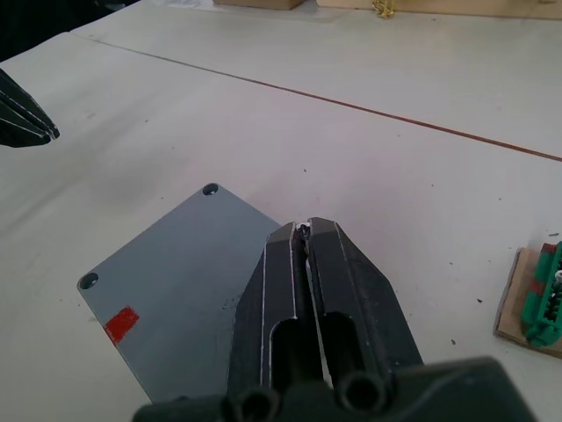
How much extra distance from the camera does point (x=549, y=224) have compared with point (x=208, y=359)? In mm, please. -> 89
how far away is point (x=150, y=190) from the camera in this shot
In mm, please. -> 235
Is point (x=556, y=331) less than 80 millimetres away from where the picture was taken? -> nope
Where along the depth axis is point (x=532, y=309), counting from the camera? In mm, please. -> 142
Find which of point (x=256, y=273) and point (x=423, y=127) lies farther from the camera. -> point (x=423, y=127)
